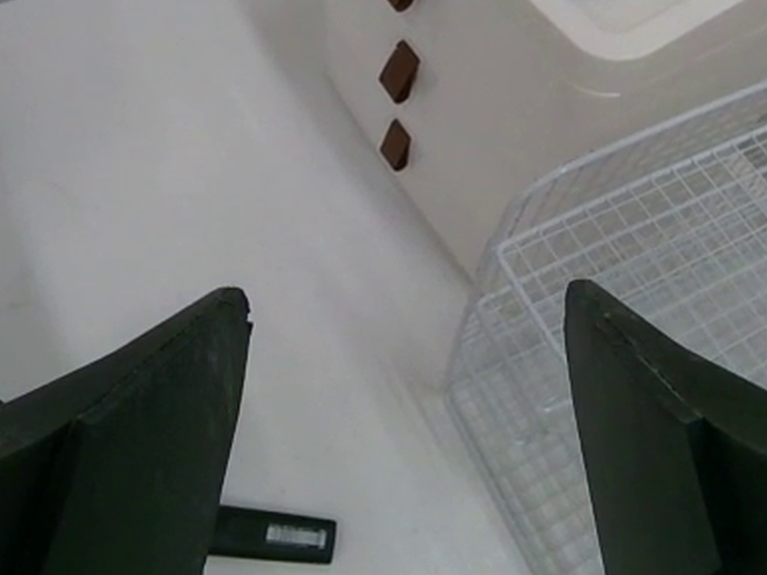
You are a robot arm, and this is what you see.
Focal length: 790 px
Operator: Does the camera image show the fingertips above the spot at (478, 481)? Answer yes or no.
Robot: yes
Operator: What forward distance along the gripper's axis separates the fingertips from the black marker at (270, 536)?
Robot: roughly 5.6 centimeters
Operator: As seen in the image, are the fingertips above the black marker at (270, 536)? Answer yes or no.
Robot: yes
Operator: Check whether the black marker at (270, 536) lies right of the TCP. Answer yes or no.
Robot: no
